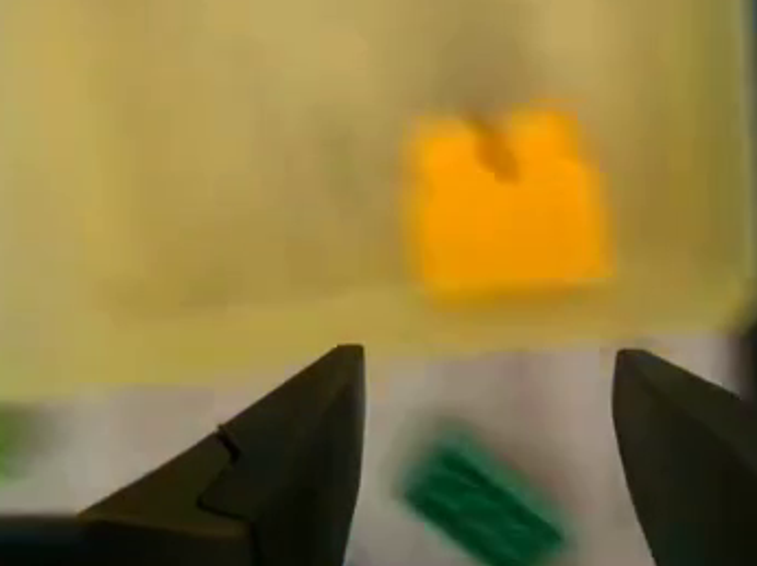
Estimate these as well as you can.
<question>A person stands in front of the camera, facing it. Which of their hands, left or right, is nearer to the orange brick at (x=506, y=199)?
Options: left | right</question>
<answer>left</answer>
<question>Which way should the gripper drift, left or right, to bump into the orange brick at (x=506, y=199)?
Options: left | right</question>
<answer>right</answer>
